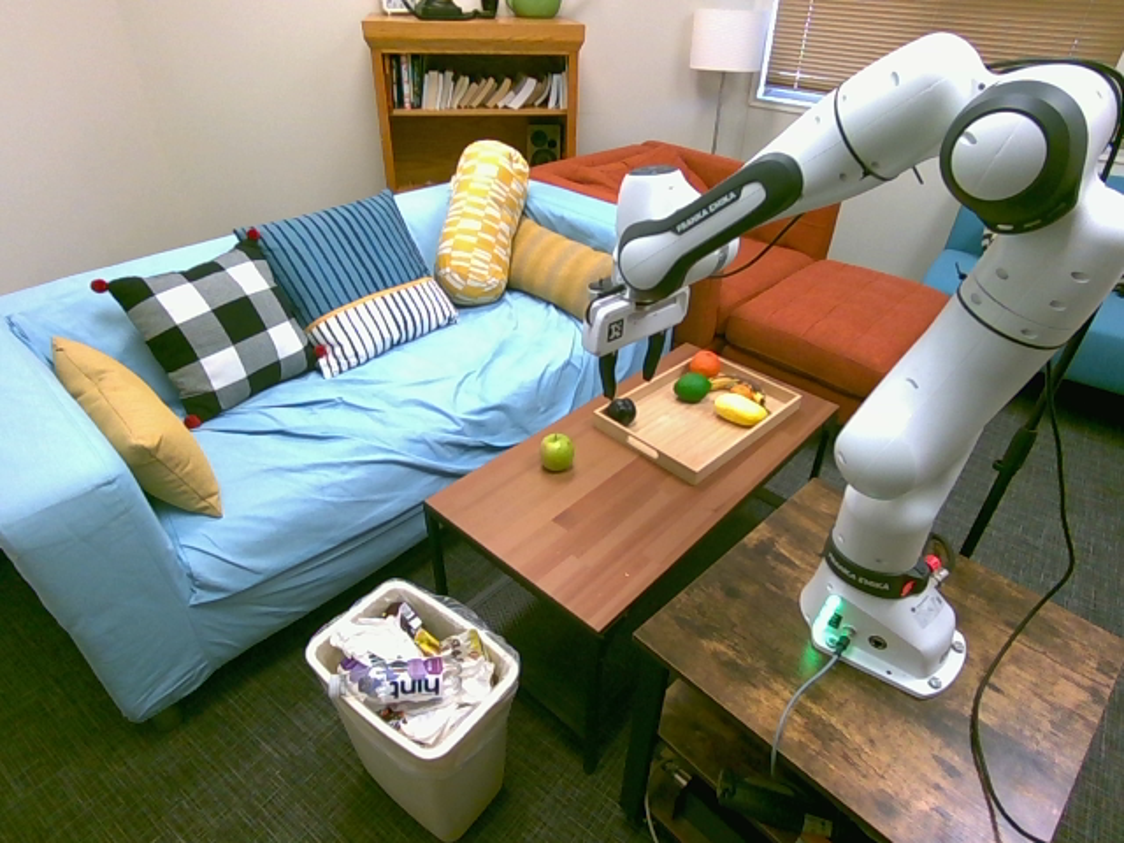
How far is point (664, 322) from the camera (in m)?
1.105
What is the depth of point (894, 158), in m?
0.706
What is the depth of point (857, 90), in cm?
68.7
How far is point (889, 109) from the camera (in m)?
0.669
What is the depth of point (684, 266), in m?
0.842
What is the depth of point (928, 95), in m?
0.649
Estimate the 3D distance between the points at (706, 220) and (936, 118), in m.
0.241
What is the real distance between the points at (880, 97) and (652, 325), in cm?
47.7
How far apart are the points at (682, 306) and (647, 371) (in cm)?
12.3
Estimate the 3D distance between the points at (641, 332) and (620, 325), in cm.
5.5
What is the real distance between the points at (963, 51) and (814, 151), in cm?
14.9
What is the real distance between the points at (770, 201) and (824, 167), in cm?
6.2
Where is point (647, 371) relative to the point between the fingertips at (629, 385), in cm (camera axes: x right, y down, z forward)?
3.1, -2.4, 1.3
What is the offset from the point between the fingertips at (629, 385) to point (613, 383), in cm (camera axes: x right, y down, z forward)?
-3.0, 0.0, -5.0
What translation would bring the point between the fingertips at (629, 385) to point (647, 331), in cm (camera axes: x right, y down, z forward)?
2.1, -8.1, -6.8
